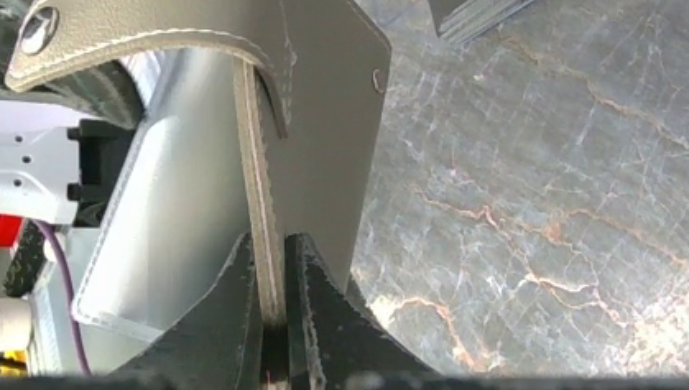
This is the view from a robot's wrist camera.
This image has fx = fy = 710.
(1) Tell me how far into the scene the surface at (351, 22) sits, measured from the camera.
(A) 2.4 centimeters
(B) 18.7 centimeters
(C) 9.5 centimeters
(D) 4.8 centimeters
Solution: (B) 18.7 centimeters
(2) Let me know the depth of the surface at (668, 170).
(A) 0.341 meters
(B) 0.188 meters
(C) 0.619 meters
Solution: (A) 0.341 meters
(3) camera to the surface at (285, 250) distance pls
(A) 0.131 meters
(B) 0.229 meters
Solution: (A) 0.131 meters
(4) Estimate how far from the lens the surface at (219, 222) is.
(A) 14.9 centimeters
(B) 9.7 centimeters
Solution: (A) 14.9 centimeters
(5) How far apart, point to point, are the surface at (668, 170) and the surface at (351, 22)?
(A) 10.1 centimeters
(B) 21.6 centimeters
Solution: (B) 21.6 centimeters
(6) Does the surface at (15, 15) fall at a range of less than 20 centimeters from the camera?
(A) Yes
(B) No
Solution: (A) Yes
